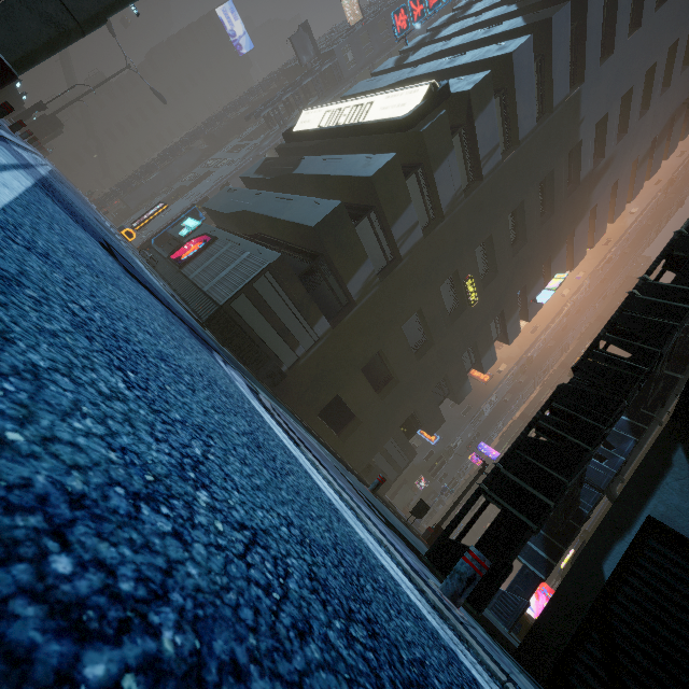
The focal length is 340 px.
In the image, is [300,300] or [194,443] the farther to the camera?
[300,300]

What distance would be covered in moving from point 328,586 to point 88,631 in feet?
3.28

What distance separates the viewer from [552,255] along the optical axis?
24.1 meters

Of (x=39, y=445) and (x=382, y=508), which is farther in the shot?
(x=382, y=508)

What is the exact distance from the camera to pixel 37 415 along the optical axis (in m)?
0.70

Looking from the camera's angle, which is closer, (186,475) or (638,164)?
(186,475)

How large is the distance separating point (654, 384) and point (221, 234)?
1635cm

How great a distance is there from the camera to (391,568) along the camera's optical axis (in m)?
2.61

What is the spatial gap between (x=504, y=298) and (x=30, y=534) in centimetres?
2453

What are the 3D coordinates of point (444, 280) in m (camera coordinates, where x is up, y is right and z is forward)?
(3.31, 5.14, 17.78)

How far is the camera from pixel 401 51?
24.3 metres

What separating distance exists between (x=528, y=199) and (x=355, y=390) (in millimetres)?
14672

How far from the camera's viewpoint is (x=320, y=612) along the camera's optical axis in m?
1.02

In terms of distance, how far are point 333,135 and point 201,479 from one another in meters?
19.9

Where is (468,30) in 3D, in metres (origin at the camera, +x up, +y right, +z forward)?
(18.87, 7.48, 20.72)

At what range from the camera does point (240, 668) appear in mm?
594

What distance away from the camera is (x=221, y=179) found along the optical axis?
3462 cm

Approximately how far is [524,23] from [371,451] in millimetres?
22768

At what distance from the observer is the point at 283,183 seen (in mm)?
17984

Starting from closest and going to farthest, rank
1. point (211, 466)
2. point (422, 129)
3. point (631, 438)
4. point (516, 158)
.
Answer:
1. point (211, 466)
2. point (631, 438)
3. point (422, 129)
4. point (516, 158)

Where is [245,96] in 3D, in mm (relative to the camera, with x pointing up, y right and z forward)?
(34485, -13689, 47875)

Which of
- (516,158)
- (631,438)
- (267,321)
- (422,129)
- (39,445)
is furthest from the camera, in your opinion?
(516,158)

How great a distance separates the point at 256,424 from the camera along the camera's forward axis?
3.05 m
